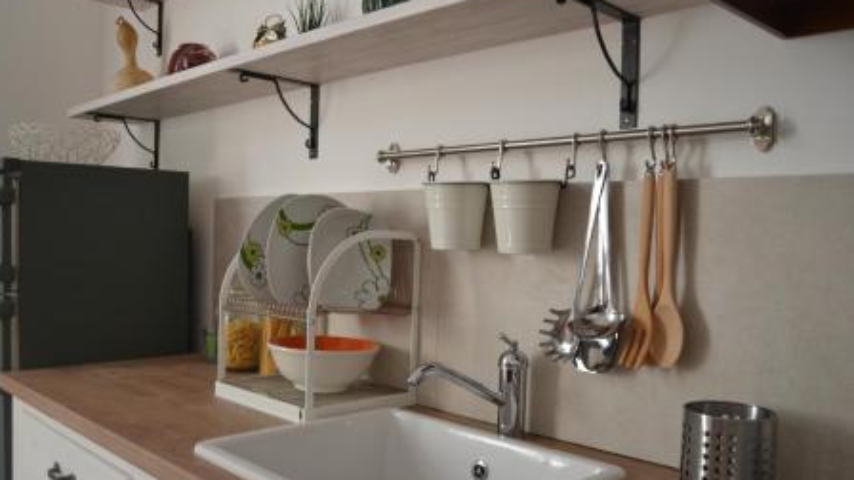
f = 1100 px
Give an estimate of the distance between the metal mesh utensil holder at pixel 727,458 and the wooden spatula at pixel 666,290. I need it in meters. A rough figure will do. Tell me briefly.
About 0.3 metres.
Would you say the metal ladle at pixel 603,309 is behind the metal mesh utensil holder, depth-wise, from the camera's view? Answer yes or no.
yes
how far away is the wooden spatula at pixel 666,290 from the camera in this shot
I need it in meters. A rough figure will do. Tell me briefly.
1.6 metres, roughly.
